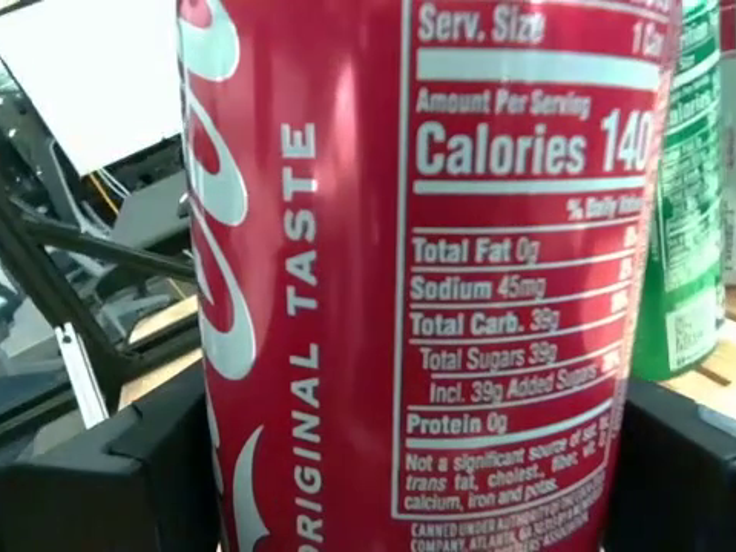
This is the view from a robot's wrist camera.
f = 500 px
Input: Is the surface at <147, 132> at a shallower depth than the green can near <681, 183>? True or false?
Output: False
